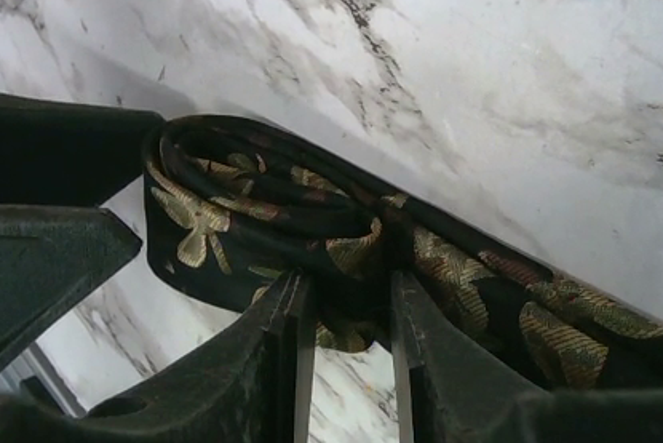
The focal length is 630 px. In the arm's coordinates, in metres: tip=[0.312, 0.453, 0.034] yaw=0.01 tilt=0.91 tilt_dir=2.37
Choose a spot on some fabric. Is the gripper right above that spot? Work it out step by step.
Fabric: pixel (251, 203)
Spot straight below the gripper: (351, 286)
Offset right in the image ~ -0.017 m
Offset up in the image ~ 0.021 m
Image right, in the arm's axes = (cos(yaw), sin(yaw)) = (cos(0.01), sin(0.01)) = (1.000, 0.010)
Image up, in the arm's axes = (-sin(yaw), cos(yaw)) = (-0.010, 1.000)
Move = offset right * image right + offset up * image up = -0.017 * (1.000, 0.010) + 0.021 * (-0.010, 1.000) = (-0.017, 0.021) m
New position = tip + move = (0.312, 0.453) + (-0.017, 0.021) = (0.295, 0.474) m
Distance to move = sqrt((-0.017)**2 + 0.021**2) = 0.027 m
Lined up (within 0.02 m)? 0.027 >= 0.02, so no
